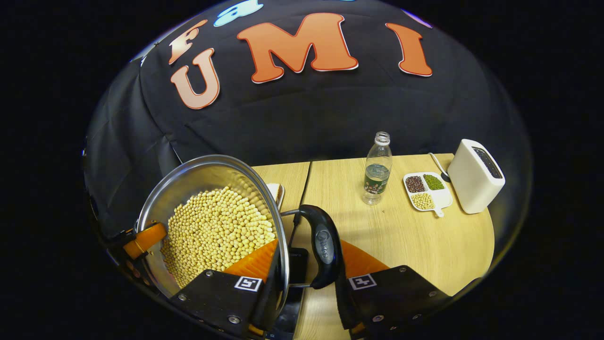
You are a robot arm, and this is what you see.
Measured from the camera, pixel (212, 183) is 22 cm away.
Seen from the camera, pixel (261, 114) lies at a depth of 54 cm.
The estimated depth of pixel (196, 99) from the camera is 48 cm.
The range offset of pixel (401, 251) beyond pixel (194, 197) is 4 cm.
